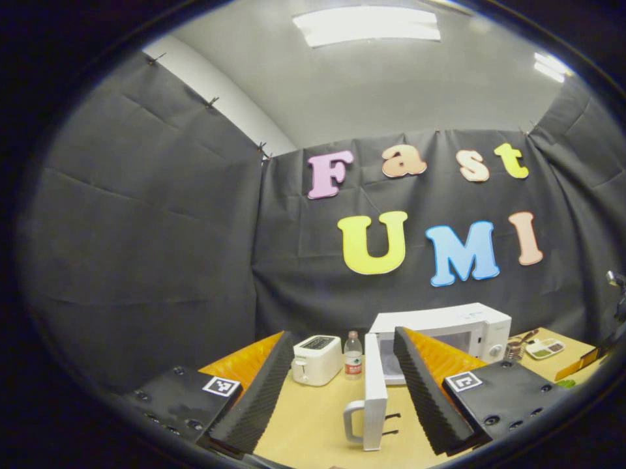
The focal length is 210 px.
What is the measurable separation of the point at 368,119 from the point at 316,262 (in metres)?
2.282

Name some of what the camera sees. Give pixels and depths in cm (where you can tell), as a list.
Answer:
- water bottle [352,354]
- toaster [316,359]: 56.5 cm

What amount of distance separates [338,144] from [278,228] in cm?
77.3

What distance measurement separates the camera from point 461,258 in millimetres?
782

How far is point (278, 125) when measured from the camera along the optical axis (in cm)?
255.4

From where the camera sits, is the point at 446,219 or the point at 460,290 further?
the point at 446,219

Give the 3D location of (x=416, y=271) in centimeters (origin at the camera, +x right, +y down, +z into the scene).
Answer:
(46.6, 19.1, 84.9)

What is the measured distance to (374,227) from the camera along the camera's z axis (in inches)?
39.04

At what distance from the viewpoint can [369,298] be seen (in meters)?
0.888

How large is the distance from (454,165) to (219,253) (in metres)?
1.372

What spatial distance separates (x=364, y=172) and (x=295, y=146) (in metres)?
2.178

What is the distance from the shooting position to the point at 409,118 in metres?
2.009

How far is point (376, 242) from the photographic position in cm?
96.1

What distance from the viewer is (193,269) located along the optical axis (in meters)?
0.787

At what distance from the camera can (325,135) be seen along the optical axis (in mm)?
2634

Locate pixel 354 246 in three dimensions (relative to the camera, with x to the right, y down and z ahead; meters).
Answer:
(0.199, 0.066, 0.987)

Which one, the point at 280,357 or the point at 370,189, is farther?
the point at 370,189

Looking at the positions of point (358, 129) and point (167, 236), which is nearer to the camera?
point (167, 236)
